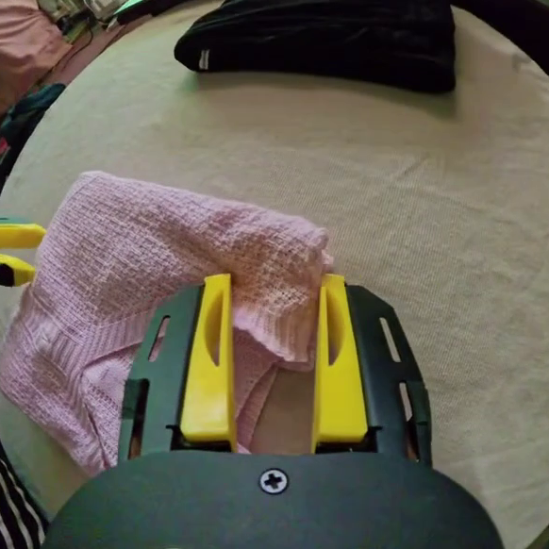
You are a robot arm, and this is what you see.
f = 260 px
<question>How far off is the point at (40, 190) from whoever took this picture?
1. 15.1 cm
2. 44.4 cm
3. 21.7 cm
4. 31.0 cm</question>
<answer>4</answer>
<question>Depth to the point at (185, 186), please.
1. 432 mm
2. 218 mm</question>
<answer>2</answer>
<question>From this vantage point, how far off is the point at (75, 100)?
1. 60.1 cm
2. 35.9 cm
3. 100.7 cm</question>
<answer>2</answer>
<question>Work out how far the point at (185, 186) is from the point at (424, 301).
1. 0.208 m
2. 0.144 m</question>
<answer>1</answer>
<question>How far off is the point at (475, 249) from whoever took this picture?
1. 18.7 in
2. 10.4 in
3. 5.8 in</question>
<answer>3</answer>
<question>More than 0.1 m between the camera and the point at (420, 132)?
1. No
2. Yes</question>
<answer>2</answer>
